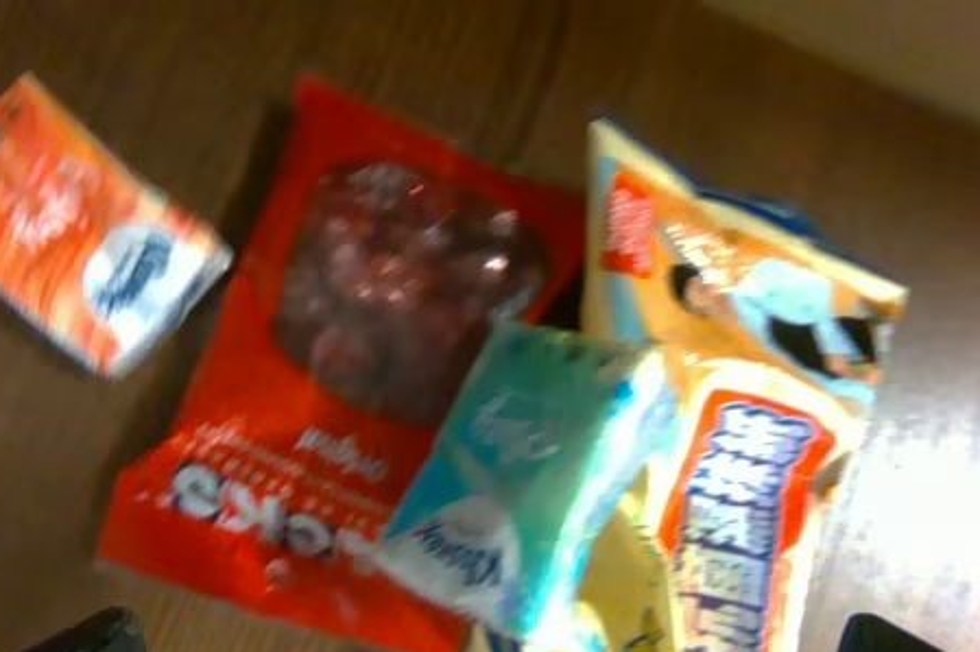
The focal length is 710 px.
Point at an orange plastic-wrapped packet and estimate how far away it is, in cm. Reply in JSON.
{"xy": [68, 236], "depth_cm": 21.4}
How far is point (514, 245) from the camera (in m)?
0.221
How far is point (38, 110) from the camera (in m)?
0.219
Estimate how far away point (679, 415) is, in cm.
20.3
